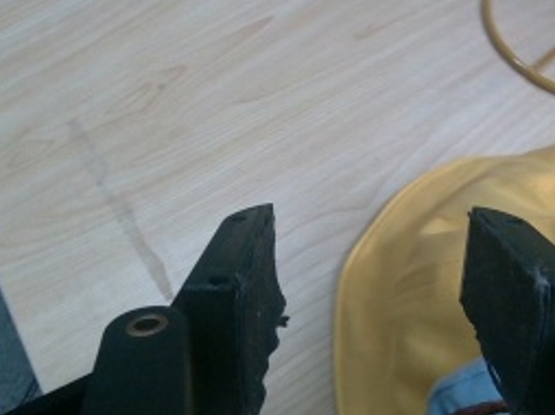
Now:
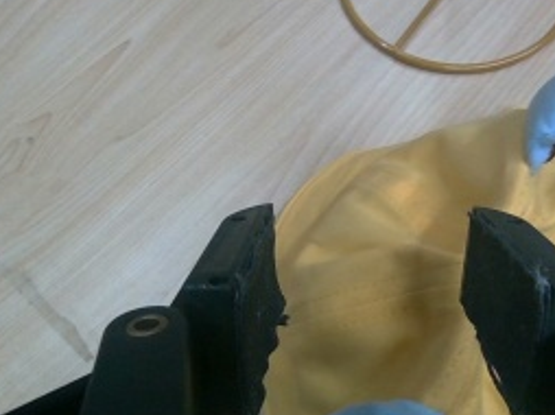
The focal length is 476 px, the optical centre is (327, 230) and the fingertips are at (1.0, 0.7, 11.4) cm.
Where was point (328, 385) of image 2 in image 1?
[440, 357]
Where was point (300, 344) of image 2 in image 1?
[414, 310]
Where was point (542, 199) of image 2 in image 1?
out of view
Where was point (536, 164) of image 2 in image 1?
out of view
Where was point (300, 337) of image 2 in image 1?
[414, 304]
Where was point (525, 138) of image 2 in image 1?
out of view
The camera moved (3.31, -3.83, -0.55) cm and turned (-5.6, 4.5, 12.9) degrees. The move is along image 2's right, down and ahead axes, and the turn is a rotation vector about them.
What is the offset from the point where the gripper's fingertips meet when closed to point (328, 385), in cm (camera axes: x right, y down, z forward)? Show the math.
Same point in image 1: (440, 357)
Lens distortion: small
Corrected for the turn = (440, 357) rotated by (5.6, -4.5, -12.9) degrees = (419, 284)
Disparity in y = 284 - 385 = -101 px
Pixels from centre = 284 - 230 = 54 px
Depth = (focal length * move down - pixels from centre * move ahead) / disparity = (476 * (-3.83) - 54 * (-0.55)) / (-101) = (-1823.08 - (-29.7)) / (-101) = -1793.38 / (-101) = 17.8 cm
Right of the camera = (x - centre x) * depth / focal length = (328 - 327) * 17.8 / 476 = 0.0 cm
Down from the camera = (y - centre y) * depth / focal length = (385 - 230) * 17.8 / 476 = 5.8 cm
From the fingertips = (right, down, depth) - fingertips = (0.0, 5.8, 17.8) - (1.0, 0.7, 11.4) = (-1.0, 5.1, 6.4) cm
Would closing now pinch that exact spot? no
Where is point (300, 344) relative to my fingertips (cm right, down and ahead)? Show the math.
Same point in image 1: (414, 310)
Lens distortion: small
Corrected for the turn = (414, 310) rotated by (5.6, -4.5, -12.9) degrees = (386, 246)
Disparity in y = 246 - 344 = -98 px
Pixels from centre = 246 - 230 = 16 px
Depth = (focal length * move down - pixels from centre * move ahead) / disparity = (476 * (-3.83) - 16 * (-0.55)) / (-98) = (-1823.08 - (-8.8)) / (-98) = -1814.28 / (-98) = 18.5 cm
Right of the camera = (x - centre x) * depth / focal length = (300 - 327) * 18.5 / 476 = -1.0 cm
Down from the camera = (y - centre y) * depth / focal length = (344 - 230) * 18.5 / 476 = 4.4 cm
From the fingertips = (right, down, depth) - fingertips = (-1.0, 4.4, 18.5) - (1.0, 0.7, 11.4) = (-2.0, 3.7, 7.1) cm
Would closing now pinch that exact spot? no
